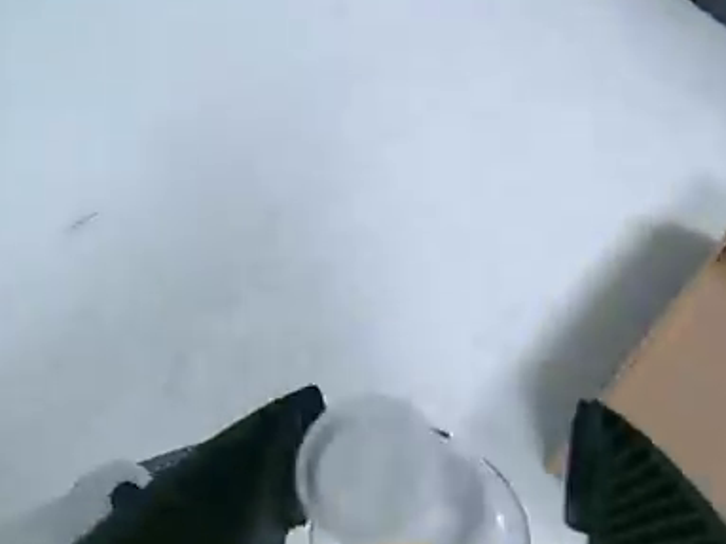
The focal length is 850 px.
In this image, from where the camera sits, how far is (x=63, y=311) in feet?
1.26

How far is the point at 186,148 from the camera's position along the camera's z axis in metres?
0.42

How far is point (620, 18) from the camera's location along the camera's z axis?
45.6 cm

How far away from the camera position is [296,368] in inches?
14.66

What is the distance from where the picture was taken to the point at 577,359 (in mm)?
373

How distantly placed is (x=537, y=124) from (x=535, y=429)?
0.16 meters

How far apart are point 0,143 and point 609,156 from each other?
294 mm

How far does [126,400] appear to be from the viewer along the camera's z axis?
0.37m

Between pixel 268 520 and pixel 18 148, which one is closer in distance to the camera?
pixel 268 520

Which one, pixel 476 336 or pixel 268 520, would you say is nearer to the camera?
pixel 268 520

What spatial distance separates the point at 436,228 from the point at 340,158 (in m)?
0.06

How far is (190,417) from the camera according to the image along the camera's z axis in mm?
363

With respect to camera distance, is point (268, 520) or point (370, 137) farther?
point (370, 137)

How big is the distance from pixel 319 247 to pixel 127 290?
3.47 inches

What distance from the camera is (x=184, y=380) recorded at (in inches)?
14.60

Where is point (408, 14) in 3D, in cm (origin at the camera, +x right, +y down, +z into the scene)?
(2.4, -13.7, 45.7)

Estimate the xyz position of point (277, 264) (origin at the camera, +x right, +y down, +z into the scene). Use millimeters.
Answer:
(-39, -3, 395)

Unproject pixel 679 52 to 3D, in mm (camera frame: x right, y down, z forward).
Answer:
(166, -115, 447)

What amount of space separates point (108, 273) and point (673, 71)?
0.30 metres

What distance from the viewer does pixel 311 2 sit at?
46.0 centimetres

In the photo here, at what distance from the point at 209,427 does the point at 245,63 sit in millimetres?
191
